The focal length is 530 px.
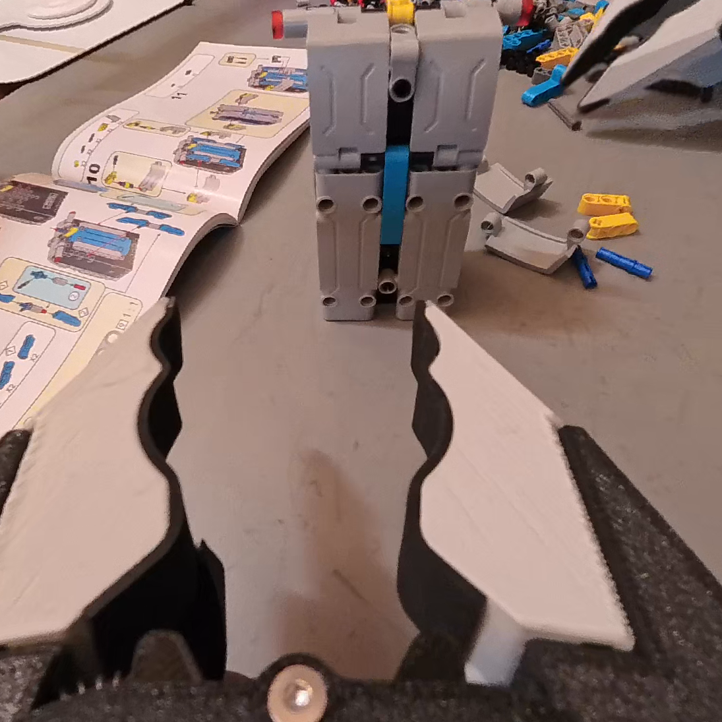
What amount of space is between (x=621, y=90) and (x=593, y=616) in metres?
0.308

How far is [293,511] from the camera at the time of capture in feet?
0.604

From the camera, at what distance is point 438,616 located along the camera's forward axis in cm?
7.6

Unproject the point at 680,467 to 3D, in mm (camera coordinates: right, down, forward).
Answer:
(108, 37, 198)

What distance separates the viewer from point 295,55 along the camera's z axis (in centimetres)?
37.6

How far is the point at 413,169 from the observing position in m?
0.181

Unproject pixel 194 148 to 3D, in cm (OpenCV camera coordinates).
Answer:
(-9.7, -12.2, 29.2)

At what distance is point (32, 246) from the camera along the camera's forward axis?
23.9cm

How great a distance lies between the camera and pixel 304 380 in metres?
0.217

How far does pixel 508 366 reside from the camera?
8.79 inches

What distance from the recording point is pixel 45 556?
0.065m

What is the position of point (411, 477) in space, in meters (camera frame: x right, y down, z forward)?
(0.016, 0.041, 0.193)

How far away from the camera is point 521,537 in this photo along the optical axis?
7.5 centimetres
